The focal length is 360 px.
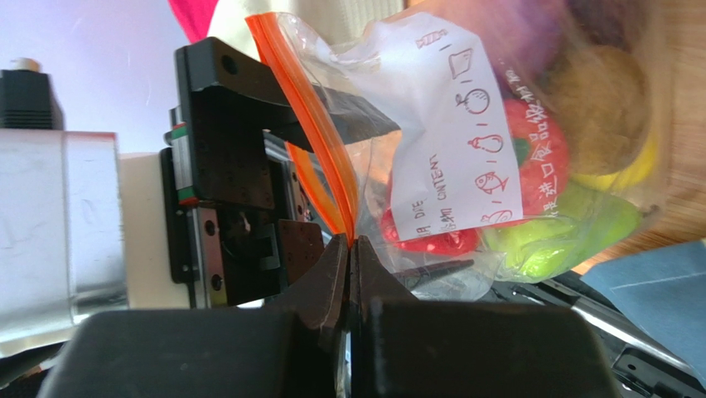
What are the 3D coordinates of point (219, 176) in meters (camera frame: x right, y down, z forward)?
(-0.047, -0.007, 0.130)

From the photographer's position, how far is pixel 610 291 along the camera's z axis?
0.867 feet

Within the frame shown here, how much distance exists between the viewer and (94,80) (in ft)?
2.045

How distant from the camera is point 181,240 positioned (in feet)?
0.398

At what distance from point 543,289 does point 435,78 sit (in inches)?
12.38

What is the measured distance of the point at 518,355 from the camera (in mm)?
31

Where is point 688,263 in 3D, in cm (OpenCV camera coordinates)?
(20.8, 4.1, 21.8)

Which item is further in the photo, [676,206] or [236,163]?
[676,206]

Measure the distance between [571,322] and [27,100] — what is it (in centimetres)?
10.3

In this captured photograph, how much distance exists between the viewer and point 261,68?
0.143 metres

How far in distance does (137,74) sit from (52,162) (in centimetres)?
71.4

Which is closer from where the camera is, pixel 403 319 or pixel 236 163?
pixel 403 319

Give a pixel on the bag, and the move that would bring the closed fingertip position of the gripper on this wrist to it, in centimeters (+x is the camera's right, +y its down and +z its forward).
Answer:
[452, 125], offset (4.1, -4.5, -0.9)

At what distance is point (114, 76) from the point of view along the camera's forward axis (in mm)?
641

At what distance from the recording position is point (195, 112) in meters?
0.125

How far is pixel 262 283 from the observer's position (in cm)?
15.1

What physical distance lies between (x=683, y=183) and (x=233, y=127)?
29.4 centimetres

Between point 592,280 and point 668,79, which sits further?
point 592,280
